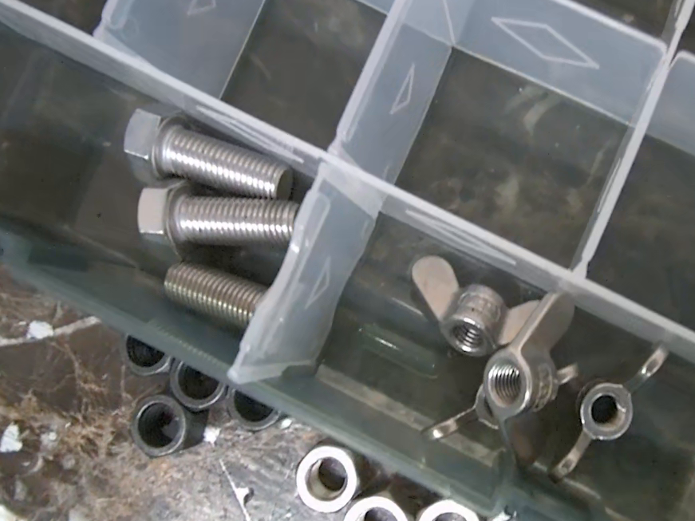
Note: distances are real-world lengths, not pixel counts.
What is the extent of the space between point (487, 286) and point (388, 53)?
0.07 metres

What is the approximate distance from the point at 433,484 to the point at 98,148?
178 mm

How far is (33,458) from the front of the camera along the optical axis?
0.787 feet

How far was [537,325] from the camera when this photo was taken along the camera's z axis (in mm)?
153

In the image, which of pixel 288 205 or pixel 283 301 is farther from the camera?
pixel 288 205

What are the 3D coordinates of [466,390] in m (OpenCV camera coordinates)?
(0.043, 0.044, 0.190)

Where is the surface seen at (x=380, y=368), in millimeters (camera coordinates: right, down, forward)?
(13, 37, 201)

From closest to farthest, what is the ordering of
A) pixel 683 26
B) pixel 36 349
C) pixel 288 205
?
pixel 683 26
pixel 288 205
pixel 36 349

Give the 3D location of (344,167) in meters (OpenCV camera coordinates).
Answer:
(0.001, -0.022, 0.151)

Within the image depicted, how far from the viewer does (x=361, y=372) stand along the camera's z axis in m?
0.20

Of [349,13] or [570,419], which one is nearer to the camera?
[570,419]

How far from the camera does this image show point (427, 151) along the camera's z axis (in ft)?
0.68

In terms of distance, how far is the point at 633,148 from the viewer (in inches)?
5.10

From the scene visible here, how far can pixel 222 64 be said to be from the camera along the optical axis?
22.4 centimetres

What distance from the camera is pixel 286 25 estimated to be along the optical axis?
9.00 inches

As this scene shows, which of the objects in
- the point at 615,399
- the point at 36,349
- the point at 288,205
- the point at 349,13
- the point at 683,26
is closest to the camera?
the point at 683,26

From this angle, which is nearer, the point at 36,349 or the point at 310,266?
the point at 310,266

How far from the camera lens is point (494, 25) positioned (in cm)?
17.5

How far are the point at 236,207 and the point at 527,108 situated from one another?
0.11 m

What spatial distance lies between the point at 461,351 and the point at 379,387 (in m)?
0.03

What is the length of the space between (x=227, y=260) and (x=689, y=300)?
170 mm

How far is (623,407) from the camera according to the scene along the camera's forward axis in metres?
0.16

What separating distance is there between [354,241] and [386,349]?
0.04 meters
